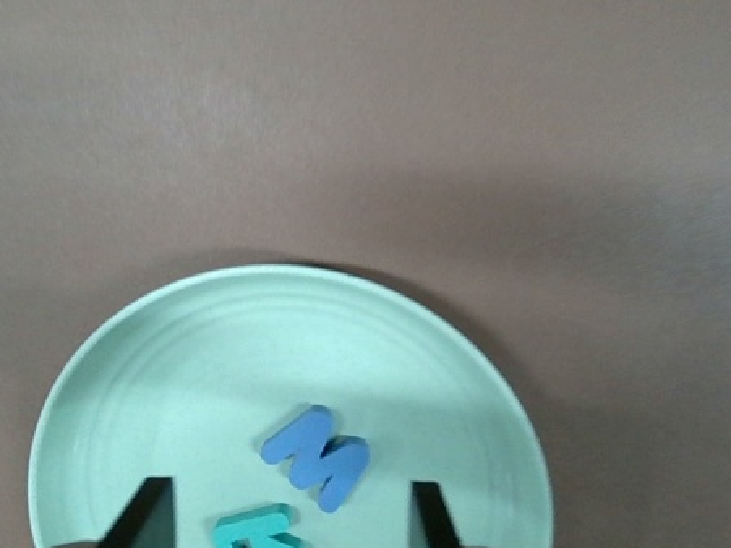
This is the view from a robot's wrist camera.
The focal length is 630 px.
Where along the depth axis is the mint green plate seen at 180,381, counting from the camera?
Roughly 25 centimeters from the viewpoint.
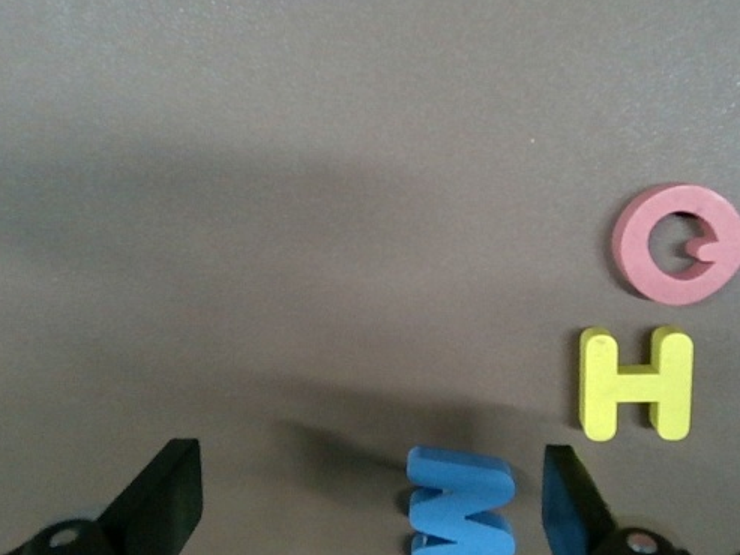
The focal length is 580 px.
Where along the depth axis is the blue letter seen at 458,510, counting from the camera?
Roughly 17 centimeters from the viewpoint.
